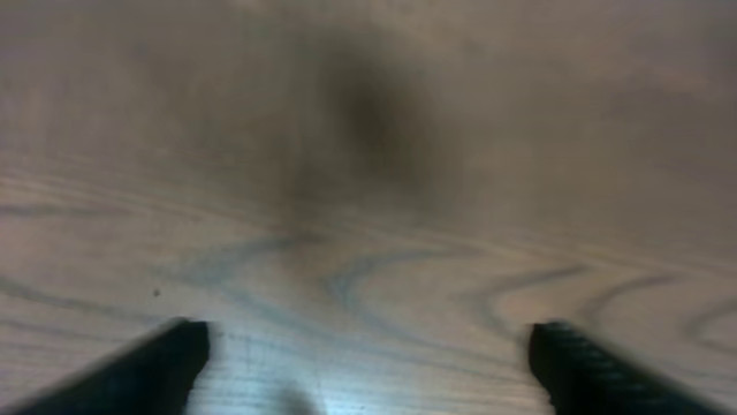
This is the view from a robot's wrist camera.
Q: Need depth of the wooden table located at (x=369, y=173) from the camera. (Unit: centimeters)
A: 29.8 centimeters
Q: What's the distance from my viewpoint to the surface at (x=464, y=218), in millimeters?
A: 303 millimeters
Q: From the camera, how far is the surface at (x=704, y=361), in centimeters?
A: 31.2 centimeters
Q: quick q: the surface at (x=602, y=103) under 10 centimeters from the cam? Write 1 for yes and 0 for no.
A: 0
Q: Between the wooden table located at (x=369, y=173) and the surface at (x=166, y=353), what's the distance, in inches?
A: 9.2 inches
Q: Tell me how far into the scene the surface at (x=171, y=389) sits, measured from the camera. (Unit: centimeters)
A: 8.0 centimeters
